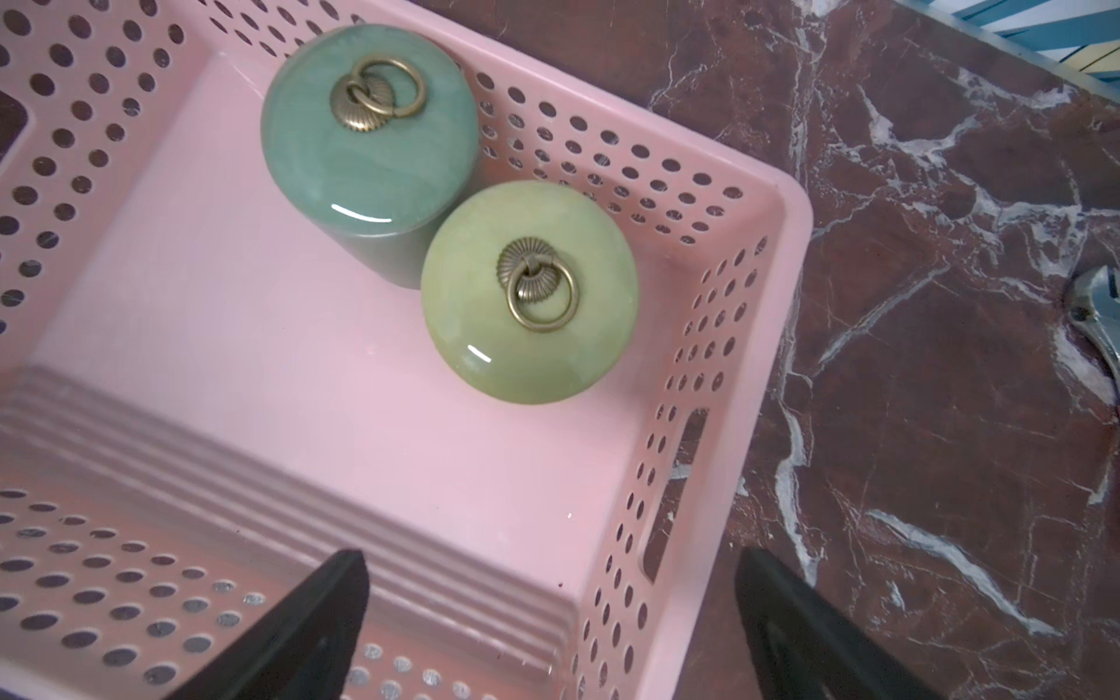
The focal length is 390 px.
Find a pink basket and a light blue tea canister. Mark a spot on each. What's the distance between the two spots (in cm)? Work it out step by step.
Pink basket: at (239, 419), depth ≈ 21.0 cm
Light blue tea canister: at (367, 118), depth ≈ 13.6 cm
Offset in the image plane ≈ 15.0 cm
Depth offset = 21.0 - 13.6 = 7.4 cm
Straight-line distance = √(offset in the image plane² + depth offset²) = √(15.0² + 7.4²) = 16.7 cm
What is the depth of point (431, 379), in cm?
21.9
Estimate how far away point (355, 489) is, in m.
0.21
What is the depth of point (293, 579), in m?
0.20
